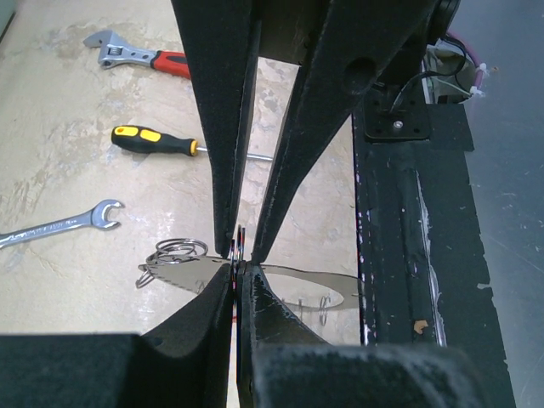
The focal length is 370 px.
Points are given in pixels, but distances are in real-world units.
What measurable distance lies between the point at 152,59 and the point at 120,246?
0.861 feet

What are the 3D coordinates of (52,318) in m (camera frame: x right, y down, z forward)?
(-0.212, 0.110, 0.343)

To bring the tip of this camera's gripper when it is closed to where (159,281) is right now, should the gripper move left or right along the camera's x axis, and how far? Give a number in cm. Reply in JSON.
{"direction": "left", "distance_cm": 9.8}

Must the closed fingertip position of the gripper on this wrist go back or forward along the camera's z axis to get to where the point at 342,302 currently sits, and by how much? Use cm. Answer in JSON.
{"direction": "forward", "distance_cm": 18.5}

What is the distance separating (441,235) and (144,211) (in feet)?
0.989

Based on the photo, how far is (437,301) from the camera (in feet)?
1.051

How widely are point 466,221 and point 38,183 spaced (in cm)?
46.7

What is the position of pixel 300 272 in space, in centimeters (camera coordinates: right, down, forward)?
(2.7, 6.5, 34.8)

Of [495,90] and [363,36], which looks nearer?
[363,36]

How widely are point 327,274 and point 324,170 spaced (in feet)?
0.383

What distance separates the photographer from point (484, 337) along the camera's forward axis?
304mm

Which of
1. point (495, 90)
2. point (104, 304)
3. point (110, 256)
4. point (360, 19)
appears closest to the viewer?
point (360, 19)

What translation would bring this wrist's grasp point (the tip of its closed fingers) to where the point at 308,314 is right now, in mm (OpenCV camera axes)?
(45, 74, 182)

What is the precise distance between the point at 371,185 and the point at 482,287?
0.137 m

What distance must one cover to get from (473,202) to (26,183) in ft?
1.615

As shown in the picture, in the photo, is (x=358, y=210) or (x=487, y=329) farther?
(x=358, y=210)

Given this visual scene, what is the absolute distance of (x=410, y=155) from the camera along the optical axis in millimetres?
393

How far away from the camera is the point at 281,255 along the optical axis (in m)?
0.357

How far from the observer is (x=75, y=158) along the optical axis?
433mm

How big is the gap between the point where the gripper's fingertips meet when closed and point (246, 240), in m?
0.220

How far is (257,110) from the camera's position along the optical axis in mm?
445

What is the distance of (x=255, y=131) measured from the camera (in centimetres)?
43.1

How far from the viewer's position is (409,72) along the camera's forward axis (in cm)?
39.6

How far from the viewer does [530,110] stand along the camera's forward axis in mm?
407

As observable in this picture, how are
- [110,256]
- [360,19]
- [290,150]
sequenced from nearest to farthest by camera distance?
[360,19]
[290,150]
[110,256]

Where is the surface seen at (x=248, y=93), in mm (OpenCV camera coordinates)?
(-6, -30, 98)

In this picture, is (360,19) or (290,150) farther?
(290,150)
